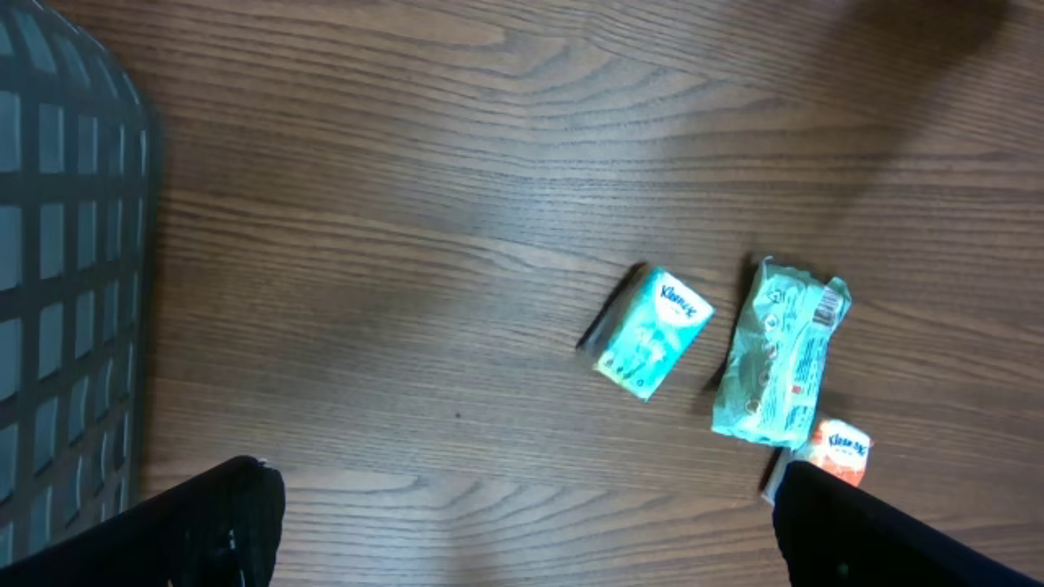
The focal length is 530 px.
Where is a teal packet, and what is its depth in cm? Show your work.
Position in the image: (795, 308)
Opposite edges: (757, 442), (805, 273)
Size in pixels = √((805 − 757)² + (442 − 273)²) = 176 px
Real size ≈ 11.5 cm
Depth = focal length × real size ÷ size in pixels = 530 × 11.5 ÷ 176 = 34.6 cm
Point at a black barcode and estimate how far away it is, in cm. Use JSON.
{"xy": [827, 307], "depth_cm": 34.9}
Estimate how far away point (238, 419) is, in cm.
32.3
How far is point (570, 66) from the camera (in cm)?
31.7
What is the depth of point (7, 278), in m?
0.16
